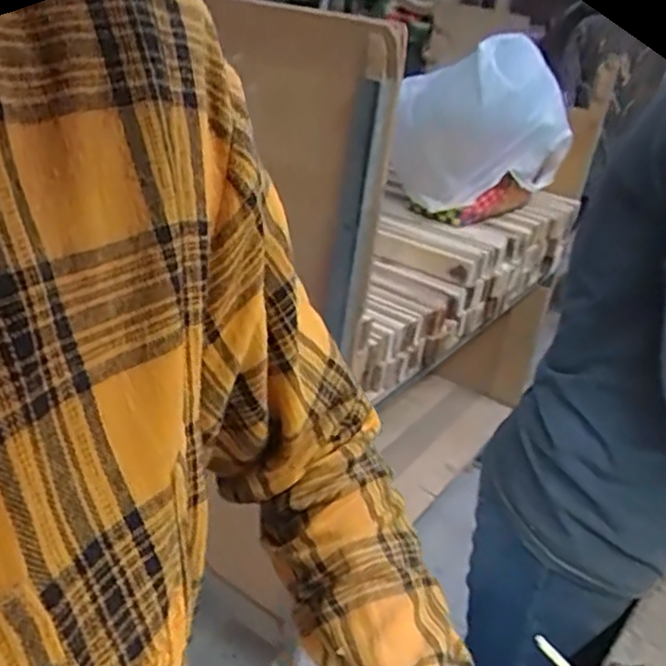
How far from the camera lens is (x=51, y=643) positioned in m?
0.160

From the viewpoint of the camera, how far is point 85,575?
0.560 feet

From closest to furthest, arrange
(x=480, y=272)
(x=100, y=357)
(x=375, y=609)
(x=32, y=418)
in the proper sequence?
(x=32, y=418), (x=100, y=357), (x=375, y=609), (x=480, y=272)

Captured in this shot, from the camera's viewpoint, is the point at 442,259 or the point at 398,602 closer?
the point at 398,602

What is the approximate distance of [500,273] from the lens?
1.289 m

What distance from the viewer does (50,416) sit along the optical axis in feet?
0.556

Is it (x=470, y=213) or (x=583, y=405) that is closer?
(x=583, y=405)

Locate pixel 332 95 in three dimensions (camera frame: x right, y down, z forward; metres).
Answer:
(-0.001, -0.289, 0.833)

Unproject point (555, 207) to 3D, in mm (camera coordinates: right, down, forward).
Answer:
(498, -281, 1535)

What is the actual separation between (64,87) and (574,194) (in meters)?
1.565

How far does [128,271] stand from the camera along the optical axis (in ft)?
0.638

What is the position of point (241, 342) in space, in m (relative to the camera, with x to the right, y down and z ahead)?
(-0.036, 0.004, 0.270)

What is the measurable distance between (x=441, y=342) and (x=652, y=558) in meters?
0.557

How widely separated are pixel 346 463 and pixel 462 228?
1027 mm

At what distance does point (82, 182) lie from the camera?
0.185 metres

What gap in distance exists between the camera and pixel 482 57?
124.0 cm

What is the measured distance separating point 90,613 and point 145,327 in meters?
0.076

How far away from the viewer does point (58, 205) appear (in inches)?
7.10

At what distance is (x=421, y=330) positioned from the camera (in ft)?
3.678

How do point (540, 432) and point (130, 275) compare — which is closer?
point (130, 275)

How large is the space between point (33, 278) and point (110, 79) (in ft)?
0.212

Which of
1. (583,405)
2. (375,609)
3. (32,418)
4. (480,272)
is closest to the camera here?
(32,418)

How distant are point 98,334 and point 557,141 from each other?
1316 mm
